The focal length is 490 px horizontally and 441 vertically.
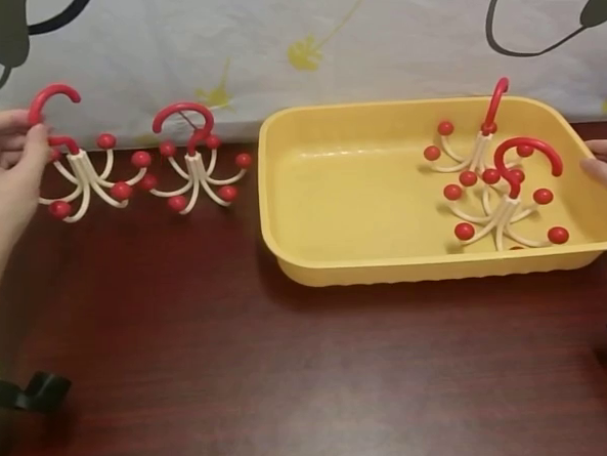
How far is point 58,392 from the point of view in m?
0.37

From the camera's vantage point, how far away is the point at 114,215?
549 mm

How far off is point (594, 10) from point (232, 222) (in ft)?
1.51

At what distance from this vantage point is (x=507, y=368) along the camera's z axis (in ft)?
1.45

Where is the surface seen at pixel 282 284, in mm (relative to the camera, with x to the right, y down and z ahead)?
(-21, 61, 498)

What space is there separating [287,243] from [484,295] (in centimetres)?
20.5

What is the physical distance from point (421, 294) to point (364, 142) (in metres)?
0.22

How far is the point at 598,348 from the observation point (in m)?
0.45

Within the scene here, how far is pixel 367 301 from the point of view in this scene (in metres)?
0.49

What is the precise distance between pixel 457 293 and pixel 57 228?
42.5 cm

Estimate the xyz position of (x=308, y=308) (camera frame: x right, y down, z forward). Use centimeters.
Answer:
(0.5, 8.5, 48.2)

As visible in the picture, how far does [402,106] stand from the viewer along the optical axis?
1.890 feet

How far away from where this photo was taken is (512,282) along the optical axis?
0.49 m

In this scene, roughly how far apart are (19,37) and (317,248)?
1.179 feet

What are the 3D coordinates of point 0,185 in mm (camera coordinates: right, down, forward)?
(-224, -35, 365)

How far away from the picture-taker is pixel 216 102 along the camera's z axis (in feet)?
1.81

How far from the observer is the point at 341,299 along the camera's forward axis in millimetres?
487
